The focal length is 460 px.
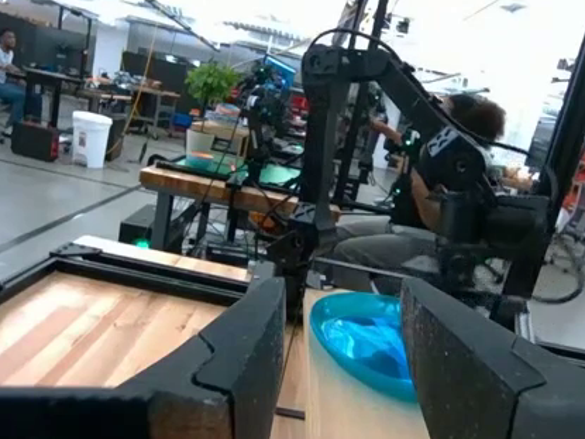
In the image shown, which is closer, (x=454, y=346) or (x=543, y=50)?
(x=454, y=346)

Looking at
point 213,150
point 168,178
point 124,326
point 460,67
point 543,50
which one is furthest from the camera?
point 460,67

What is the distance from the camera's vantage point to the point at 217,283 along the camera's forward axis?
0.79 meters

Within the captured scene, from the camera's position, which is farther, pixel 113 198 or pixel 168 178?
pixel 113 198

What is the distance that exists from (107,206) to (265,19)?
2677mm

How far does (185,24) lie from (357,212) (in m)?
4.13

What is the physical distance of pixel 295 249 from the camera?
711mm

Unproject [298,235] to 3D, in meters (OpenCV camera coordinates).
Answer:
(0.009, 0.024, 0.705)

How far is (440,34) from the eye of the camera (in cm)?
469.3

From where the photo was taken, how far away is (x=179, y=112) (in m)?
5.61

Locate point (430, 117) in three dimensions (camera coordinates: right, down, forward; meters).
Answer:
(0.185, -0.136, 0.605)

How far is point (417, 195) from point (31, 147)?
4.82 meters

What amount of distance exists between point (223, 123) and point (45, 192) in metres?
2.79

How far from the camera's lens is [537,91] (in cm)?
433.1

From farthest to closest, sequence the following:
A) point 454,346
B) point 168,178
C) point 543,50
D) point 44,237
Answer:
point 543,50 → point 44,237 → point 168,178 → point 454,346

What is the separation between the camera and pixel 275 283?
10.0cm

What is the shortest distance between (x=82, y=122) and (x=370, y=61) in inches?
205.07

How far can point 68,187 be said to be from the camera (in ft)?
14.79

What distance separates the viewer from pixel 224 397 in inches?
2.21

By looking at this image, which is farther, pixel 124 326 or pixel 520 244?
pixel 124 326

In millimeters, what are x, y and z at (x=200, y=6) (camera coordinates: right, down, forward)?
(-1029, -2399, 5150)

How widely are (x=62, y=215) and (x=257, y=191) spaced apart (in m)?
2.56

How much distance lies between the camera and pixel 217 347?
69 mm
